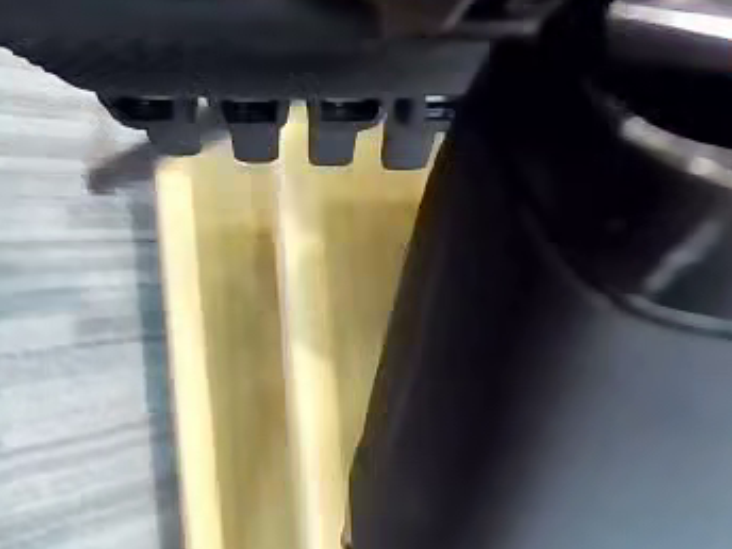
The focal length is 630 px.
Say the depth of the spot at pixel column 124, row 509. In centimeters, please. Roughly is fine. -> 61 cm
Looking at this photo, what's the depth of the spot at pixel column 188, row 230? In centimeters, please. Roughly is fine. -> 56 cm
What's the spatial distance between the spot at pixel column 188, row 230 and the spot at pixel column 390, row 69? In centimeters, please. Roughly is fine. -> 52 cm
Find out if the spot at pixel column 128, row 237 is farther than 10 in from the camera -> yep
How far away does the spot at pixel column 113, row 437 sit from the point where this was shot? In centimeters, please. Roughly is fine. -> 61 cm
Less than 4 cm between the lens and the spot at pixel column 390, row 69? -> nope
